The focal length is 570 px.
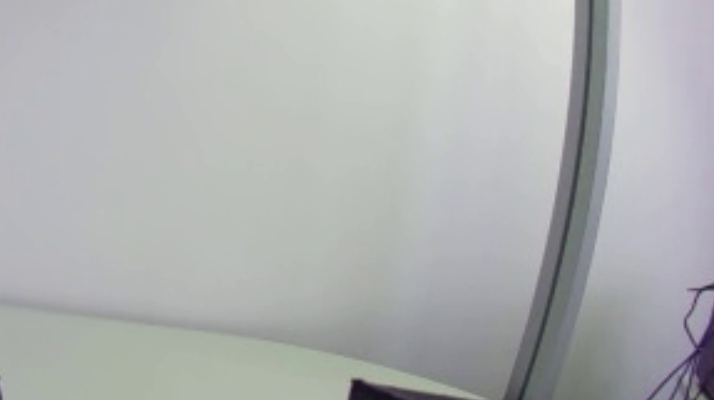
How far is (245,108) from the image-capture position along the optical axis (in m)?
0.770

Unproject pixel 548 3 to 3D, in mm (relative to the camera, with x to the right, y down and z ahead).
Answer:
(366, -349, 950)

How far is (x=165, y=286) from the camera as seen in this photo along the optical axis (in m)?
0.754

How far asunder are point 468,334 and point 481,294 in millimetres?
71

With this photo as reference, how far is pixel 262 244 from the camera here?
31.50 inches

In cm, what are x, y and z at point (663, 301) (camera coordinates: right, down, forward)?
(73.4, 20.7, 117.4)

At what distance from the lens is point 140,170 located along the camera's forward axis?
2.378 ft

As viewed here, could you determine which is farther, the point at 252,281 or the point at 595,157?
the point at 252,281

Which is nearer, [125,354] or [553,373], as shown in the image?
[125,354]

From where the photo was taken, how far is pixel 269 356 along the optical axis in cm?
71.5

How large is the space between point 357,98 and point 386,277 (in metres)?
0.274

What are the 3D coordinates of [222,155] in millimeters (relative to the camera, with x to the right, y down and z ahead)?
(-183, -63, 765)

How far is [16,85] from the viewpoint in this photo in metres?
0.648

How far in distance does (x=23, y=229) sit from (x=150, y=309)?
8.40 inches

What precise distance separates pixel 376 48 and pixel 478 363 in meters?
0.557

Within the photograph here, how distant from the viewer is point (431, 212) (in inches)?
35.27

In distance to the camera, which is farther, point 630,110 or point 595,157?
point 630,110

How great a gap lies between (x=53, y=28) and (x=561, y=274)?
2.448 feet

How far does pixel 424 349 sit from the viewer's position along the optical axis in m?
0.922

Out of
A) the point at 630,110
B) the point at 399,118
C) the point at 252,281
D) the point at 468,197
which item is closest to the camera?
the point at 252,281

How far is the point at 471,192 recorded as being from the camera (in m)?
0.920

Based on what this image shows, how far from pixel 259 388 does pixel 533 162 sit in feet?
2.024

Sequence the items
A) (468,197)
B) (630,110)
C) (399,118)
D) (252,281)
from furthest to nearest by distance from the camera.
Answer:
(630,110) > (468,197) > (399,118) > (252,281)
